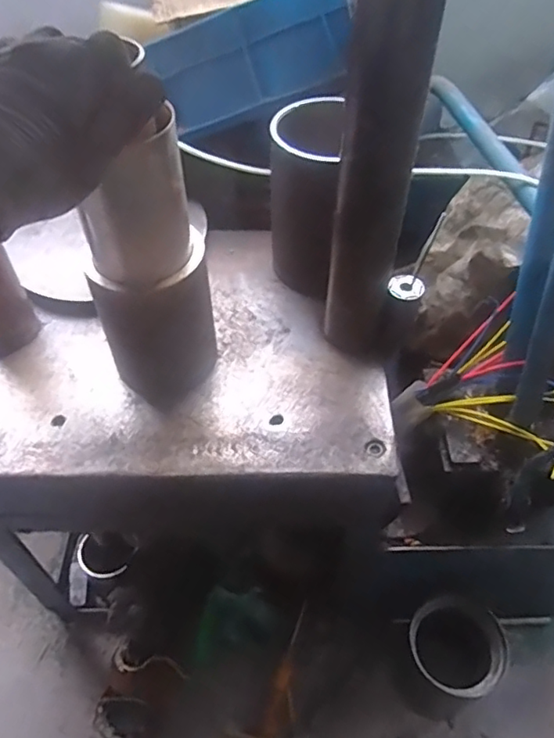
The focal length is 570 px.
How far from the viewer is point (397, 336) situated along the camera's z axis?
2.074 feet

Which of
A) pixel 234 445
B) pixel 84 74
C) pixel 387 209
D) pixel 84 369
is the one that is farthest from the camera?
pixel 84 369

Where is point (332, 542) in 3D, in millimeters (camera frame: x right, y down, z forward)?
(71, 224, 736)

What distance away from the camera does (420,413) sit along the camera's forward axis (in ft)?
2.28

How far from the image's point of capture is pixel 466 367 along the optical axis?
2.278ft

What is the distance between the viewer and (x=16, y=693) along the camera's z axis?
32.31 inches

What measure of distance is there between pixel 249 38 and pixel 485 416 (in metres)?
0.53

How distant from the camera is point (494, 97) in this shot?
1120mm

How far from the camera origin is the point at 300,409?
1.969ft

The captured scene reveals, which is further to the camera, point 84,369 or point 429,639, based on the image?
point 429,639

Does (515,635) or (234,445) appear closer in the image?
(234,445)

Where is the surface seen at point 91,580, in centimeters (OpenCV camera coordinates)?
(-28.9, 32.9, 89.0)

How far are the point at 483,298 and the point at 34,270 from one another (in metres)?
0.56

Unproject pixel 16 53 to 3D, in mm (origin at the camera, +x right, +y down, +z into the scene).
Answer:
(-157, -190, 345)

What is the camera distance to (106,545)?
2.874 ft

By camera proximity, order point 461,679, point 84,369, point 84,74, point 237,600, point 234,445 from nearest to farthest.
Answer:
point 84,74
point 234,445
point 84,369
point 461,679
point 237,600

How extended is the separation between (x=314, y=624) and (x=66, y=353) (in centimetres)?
53.1

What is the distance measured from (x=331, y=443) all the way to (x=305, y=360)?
4.38 inches

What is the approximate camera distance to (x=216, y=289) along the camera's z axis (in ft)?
2.33

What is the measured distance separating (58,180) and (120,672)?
681 millimetres

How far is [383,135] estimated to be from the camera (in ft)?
1.54

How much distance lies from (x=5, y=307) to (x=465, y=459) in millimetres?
548
